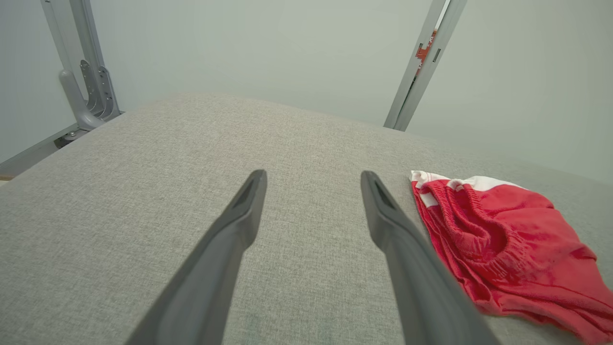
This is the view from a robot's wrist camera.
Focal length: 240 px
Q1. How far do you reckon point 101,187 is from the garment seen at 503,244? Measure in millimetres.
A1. 363 mm

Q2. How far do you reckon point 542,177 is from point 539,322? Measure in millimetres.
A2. 343 mm

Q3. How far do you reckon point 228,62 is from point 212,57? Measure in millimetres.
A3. 51 mm

